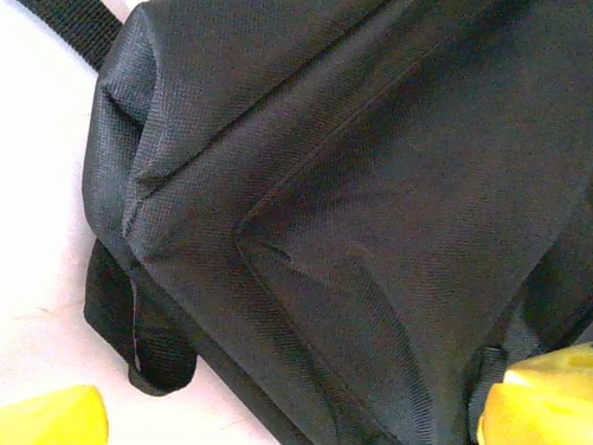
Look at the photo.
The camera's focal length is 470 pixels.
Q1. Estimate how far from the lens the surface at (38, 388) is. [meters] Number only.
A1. 0.171

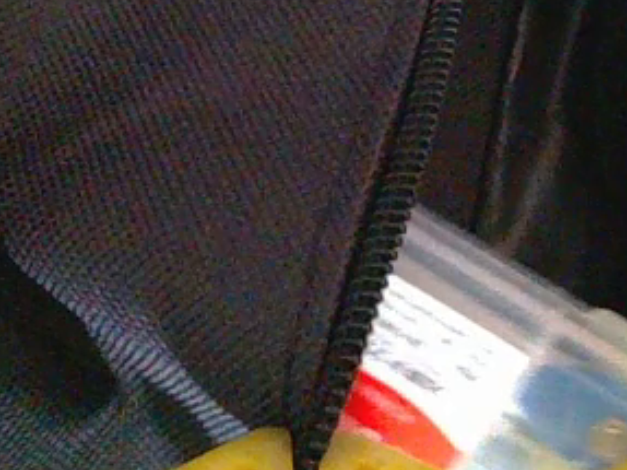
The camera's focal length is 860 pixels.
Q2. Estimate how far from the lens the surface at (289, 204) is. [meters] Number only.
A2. 0.108

